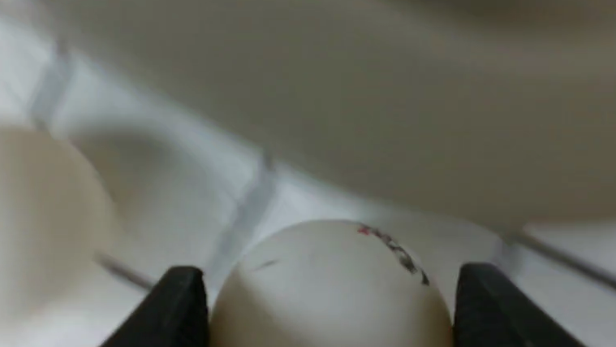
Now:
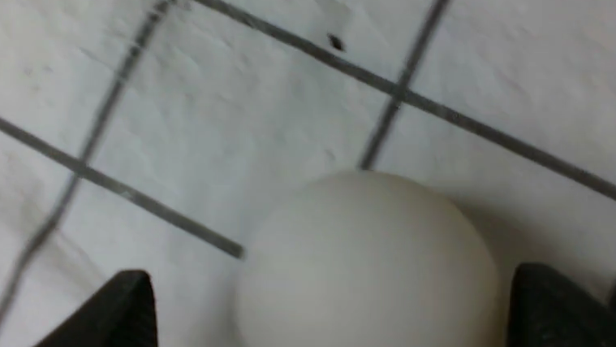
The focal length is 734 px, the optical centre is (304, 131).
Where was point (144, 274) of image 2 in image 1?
on the gripper
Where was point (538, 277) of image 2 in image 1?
on the gripper
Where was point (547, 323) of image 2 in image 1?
on the gripper
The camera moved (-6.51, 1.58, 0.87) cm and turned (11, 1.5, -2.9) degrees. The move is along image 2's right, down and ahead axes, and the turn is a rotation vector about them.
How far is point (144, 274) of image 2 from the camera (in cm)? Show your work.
Match in image 1: it moves with the camera, so can't triangulate
Estimated depth ≈ 11.4 cm
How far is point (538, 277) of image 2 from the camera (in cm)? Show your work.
Match in image 1: it moves with the camera, so can't triangulate
Estimated depth ≈ 10.8 cm
